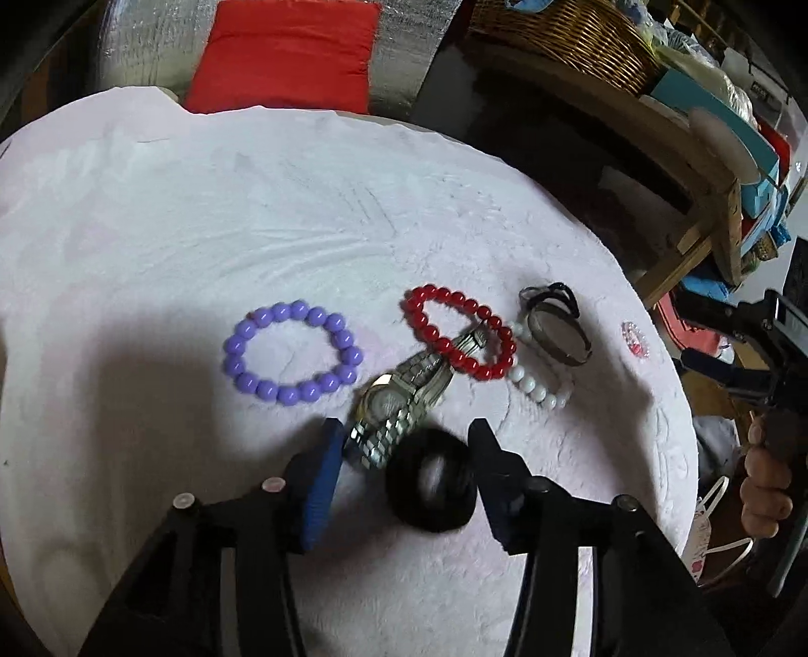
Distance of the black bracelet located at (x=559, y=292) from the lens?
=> ~25.1 centimetres
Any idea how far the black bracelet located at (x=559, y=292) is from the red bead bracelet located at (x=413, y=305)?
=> ~15.9 centimetres
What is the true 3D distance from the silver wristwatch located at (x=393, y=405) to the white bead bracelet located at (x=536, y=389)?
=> ~9.3 centimetres
